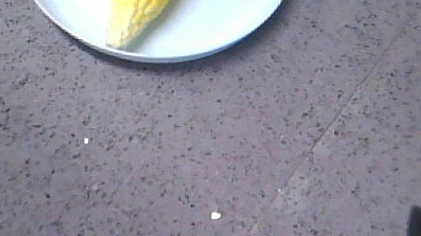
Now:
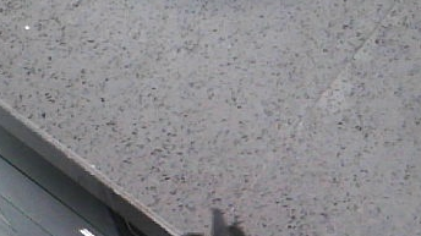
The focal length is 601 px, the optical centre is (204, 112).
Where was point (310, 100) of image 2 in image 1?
[266, 199]
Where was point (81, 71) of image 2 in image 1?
[25, 161]
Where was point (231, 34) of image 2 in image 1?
[187, 121]
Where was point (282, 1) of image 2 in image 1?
[241, 84]
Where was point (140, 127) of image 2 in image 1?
[86, 229]
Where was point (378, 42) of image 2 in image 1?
[338, 133]
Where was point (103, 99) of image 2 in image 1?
[48, 195]
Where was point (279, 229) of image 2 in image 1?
out of view
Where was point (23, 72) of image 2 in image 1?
out of view
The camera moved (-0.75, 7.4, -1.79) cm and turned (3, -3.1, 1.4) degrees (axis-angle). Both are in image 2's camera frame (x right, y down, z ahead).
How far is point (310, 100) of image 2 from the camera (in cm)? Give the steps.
Same point in image 1: (266, 199)
Lens distortion: small
Without the rotation = (266, 199) rotated by (-3, 3.1, -1.4) degrees = (302, 230)
Disparity in y = 230 − 100 = 130 px
Pixels from centre = 230 − 112 = 118 px
Depth = (focal length × move down − pixels from centre × move ahead) / disparity = (601 × 7.4 − 118 × (-1.79)) / 130 = (4447.4 − (-211.22)) / 130 = 4658.62 / 130 = 35.8 cm
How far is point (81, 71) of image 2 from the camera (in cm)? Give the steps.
Same point in image 1: (25, 161)
Lens distortion: small
Without the rotation = (25, 161) rotated by (-3, 3.1, -1.4) degrees = (61, 196)
Disparity in y = 196 − 71 = 125 px
Pixels from centre = 196 − 112 = 84 px
Depth = (focal length × move down − pixels from centre × move ahead) / disparity = (601 × 7.4 − 84 × (-1.79)) / 125 = (4447.4 − (-150.36)) / 125 = 4597.76 / 125 = 36.8 cm
